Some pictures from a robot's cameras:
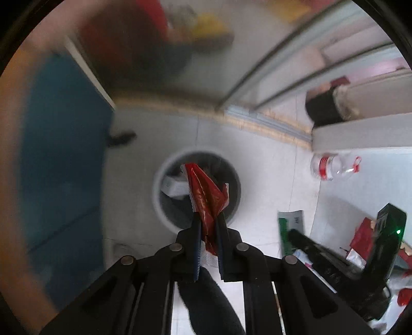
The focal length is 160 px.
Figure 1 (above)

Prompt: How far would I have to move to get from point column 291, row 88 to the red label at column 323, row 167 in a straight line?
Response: 24 in

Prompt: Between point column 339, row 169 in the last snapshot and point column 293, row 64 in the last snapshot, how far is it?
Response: 30 in

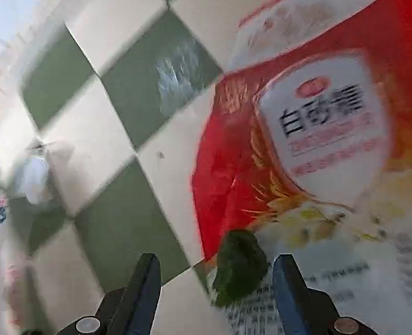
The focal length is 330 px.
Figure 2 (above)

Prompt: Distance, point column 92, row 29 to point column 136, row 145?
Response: 4 in

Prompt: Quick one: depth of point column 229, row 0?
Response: 7 in

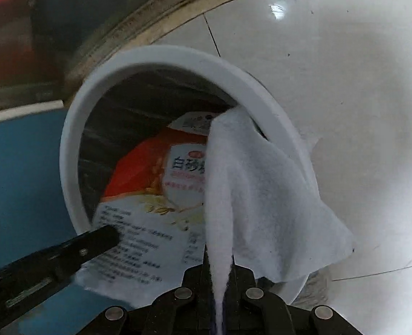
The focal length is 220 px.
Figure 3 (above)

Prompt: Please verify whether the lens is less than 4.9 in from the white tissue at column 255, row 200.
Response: Yep

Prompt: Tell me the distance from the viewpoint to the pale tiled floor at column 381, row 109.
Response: 9 in

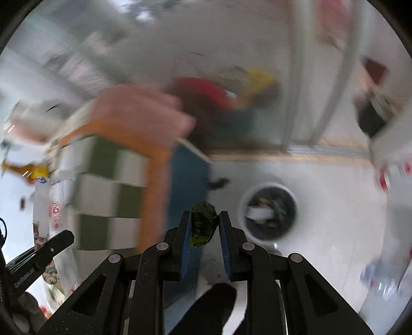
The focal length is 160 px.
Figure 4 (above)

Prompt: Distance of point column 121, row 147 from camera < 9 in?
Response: Nope

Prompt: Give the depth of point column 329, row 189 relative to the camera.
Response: 27 in

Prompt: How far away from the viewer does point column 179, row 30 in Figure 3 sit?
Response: 14 in

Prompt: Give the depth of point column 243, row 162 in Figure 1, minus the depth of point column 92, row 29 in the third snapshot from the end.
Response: 21 in

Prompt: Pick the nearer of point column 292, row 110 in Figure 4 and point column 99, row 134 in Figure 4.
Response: Point column 99, row 134 in Figure 4

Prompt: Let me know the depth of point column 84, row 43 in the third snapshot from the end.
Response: 9 in

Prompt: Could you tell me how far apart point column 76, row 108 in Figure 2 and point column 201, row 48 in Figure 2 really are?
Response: 4 in

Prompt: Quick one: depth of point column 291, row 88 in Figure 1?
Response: 17 in

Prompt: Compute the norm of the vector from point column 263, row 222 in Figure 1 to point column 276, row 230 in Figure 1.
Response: 5 in

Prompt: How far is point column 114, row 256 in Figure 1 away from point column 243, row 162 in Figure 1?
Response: 31 in

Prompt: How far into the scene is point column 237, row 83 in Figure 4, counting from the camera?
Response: 16 in

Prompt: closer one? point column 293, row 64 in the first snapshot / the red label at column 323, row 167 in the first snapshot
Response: Point column 293, row 64 in the first snapshot

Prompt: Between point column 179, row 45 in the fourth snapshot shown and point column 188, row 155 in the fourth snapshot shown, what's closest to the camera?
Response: Point column 179, row 45 in the fourth snapshot shown

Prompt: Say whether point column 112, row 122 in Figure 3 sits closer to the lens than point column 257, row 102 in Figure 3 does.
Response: Nope

